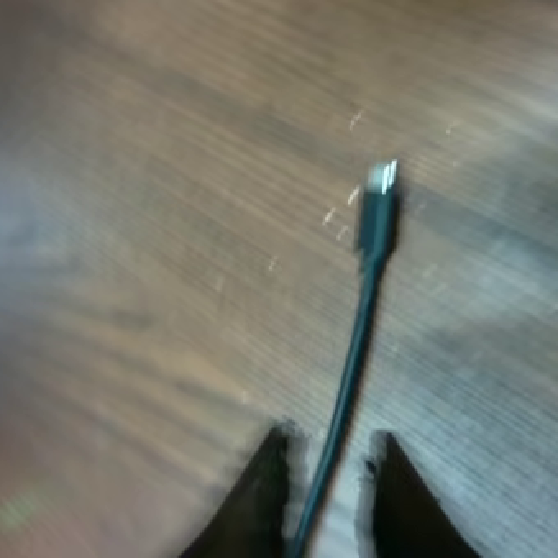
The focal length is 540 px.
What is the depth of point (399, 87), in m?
0.156
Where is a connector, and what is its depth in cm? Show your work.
Position in the image: (378, 210)
Edges: (372, 267), (384, 163)
Apparent size = √((384 − 372)² + (267 − 163)²) = 105 px
Physical size ≈ 3.2 cm
Depth = focal length × physical size / apparent size = 540 × 3.2 / 105 = 16.5 cm
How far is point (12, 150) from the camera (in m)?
0.242
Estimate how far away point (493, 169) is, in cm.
14.6
